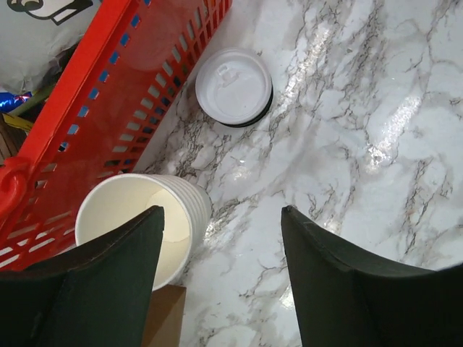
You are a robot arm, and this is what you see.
### Which horizontal side of the top cup near <119, 213> does the robot's hand occupy in the photo?
right

### In the camera image, which side of the red basket near <122, 94> is the hand on: right or left?
right

### Picture-wise, does getting the top cup near <119, 213> to the red basket near <122, 94> require moving it down or up?
up

